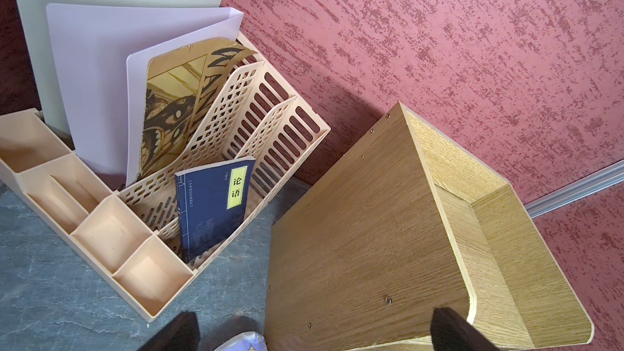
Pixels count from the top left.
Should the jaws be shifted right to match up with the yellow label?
nope
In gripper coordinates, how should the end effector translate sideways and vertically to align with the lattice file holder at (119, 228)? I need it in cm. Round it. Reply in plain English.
Aligning the claw with the lattice file holder at (119, 228) in the tool frame takes 32 centimeters left and 15 centimeters down.
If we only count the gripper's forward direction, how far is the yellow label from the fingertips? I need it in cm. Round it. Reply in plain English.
The gripper's remaining advance to be level with the yellow label is 34 centimeters.
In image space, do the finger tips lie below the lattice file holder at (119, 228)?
Yep.
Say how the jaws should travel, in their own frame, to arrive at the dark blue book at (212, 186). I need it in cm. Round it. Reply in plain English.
The fingertips will meet the dark blue book at (212, 186) after a gripper-frame move of 17 centimeters left, 10 centimeters down and 30 centimeters forward.
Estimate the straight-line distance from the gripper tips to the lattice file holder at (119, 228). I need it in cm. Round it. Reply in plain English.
The gap between the jaw tips and the lattice file holder is about 44 centimeters.
